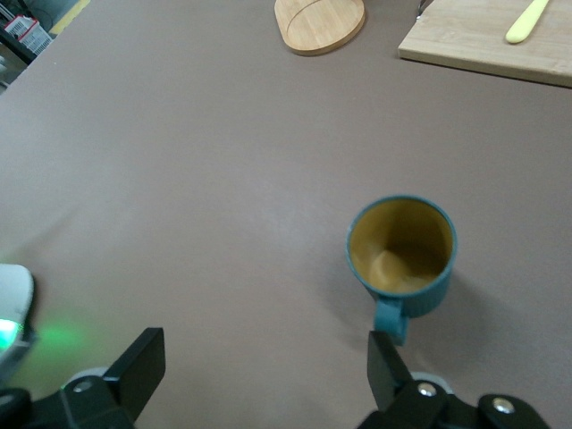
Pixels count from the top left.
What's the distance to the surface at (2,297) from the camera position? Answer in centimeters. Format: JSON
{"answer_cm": 49.1}
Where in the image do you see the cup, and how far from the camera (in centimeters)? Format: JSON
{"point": [402, 246], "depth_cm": 35.4}
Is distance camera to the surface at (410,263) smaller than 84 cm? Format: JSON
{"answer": true}
